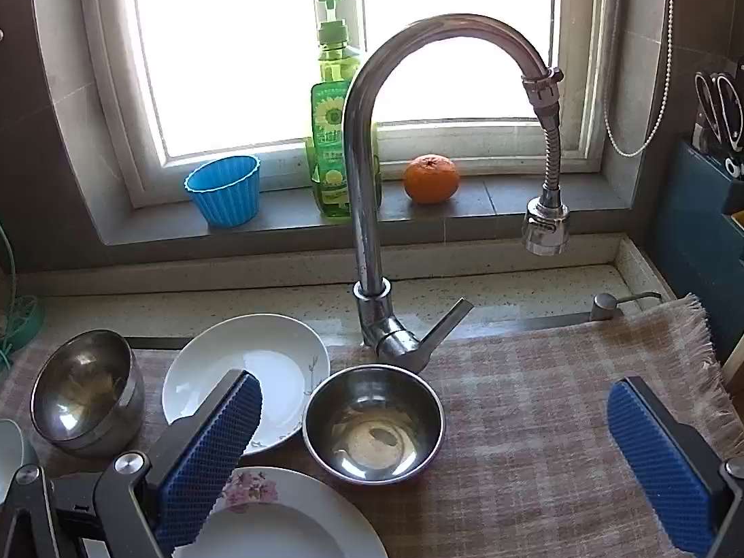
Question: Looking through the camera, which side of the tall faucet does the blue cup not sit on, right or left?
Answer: Right

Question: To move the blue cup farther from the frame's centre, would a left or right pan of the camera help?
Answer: Right

